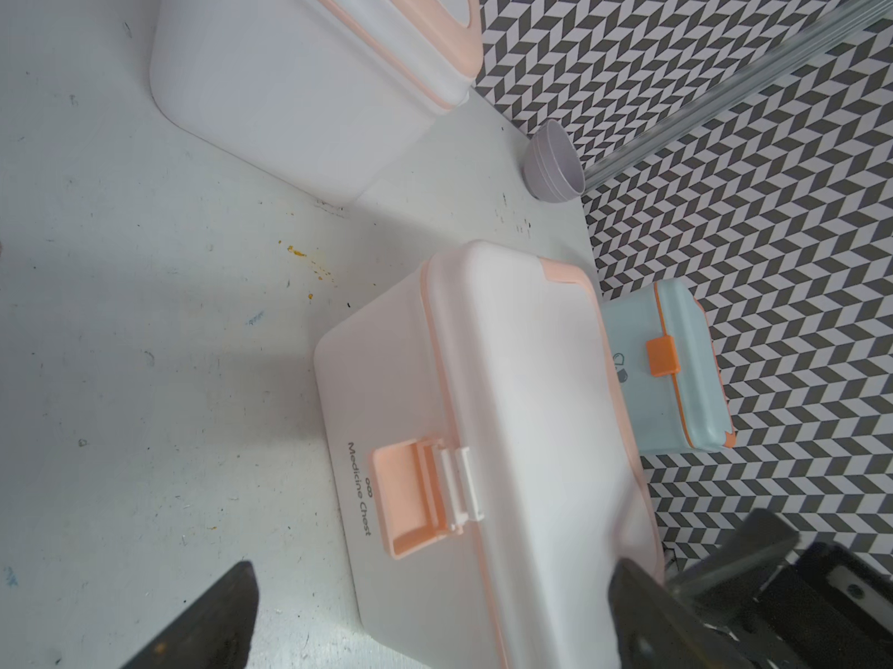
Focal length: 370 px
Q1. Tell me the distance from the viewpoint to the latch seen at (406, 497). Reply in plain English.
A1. Estimated at 17.3 cm.

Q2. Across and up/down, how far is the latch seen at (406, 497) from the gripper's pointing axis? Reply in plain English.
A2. The gripper should go 0.2 cm to the left and 4.5 cm down.

